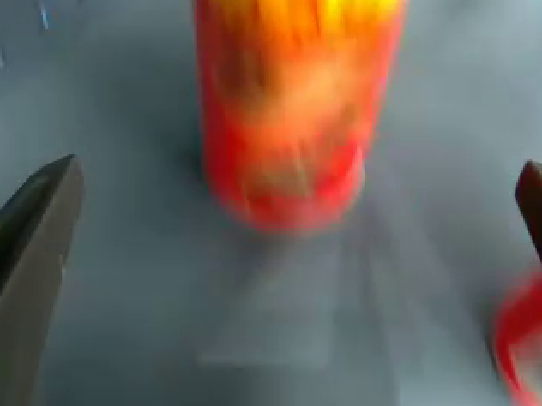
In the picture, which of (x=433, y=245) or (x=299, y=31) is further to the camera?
(x=433, y=245)

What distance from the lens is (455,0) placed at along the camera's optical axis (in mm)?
283

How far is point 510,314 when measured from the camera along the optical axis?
19.0cm

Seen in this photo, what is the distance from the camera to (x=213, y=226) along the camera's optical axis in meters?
0.222

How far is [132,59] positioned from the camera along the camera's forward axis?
266mm

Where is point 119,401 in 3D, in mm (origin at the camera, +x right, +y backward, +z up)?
(-52, -188, -68)

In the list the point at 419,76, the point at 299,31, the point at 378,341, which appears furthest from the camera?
the point at 419,76

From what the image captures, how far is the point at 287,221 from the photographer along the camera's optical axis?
8.68 inches

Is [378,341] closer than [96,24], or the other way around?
[378,341]

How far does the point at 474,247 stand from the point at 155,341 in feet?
0.409

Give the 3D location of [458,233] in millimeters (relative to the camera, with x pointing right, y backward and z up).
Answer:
(73, -217, -12)

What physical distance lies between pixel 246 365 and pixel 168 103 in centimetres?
12.4

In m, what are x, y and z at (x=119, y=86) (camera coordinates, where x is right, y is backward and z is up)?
(-0.071, -0.258, 0.054)

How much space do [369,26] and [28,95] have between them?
0.175m

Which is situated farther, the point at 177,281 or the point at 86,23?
the point at 86,23

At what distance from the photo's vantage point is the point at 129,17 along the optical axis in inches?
11.03

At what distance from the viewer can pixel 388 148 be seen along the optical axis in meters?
0.239

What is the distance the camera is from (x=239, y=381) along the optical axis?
0.191 meters

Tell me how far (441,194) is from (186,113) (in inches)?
4.56

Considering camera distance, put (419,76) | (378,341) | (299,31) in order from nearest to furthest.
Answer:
(299,31)
(378,341)
(419,76)

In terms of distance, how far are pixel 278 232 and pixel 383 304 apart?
0.159 ft

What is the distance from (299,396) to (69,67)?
0.185 meters

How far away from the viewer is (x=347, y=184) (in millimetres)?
219
